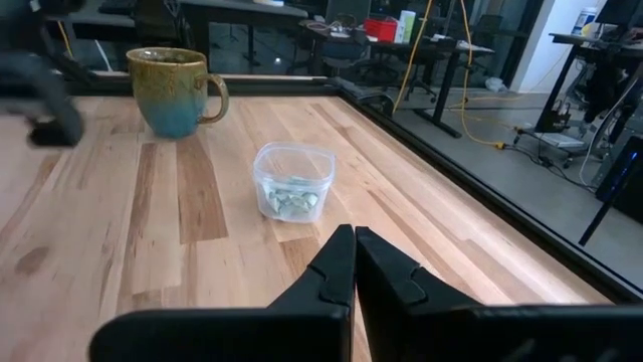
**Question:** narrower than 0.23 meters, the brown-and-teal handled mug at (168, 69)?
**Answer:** yes

